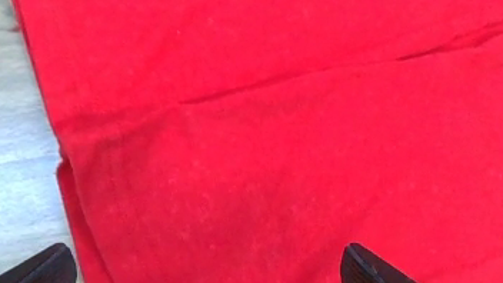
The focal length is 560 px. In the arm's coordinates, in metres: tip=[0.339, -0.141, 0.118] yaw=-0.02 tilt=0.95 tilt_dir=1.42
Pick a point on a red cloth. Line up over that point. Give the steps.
Red cloth: at (403, 47)
Spot straight below the gripper: (174, 244)
Gap right in the image ≈ 0.108 m
Gap up in the image ≈ 0.092 m
Image right, in the arm's axes = (cos(yaw), sin(yaw)) = (cos(-0.02), sin(-0.02)) = (1.000, -0.020)
Image up, in the arm's axes = (-sin(yaw), cos(yaw)) = (0.020, 1.000)
Move = gap right × image right + gap up × image up = 0.108 × (1.000, -0.020) + 0.092 × (0.020, 1.000) = (0.110, 0.090) m
Target = tip + move = (0.339, -0.141) + (0.110, 0.090) = (0.449, -0.051) m
Length of the move = √(0.110² + 0.090²) = 0.142 m
Lined up to begin with (within 0.02 m)? 0.142 ≥ 0.02, so no
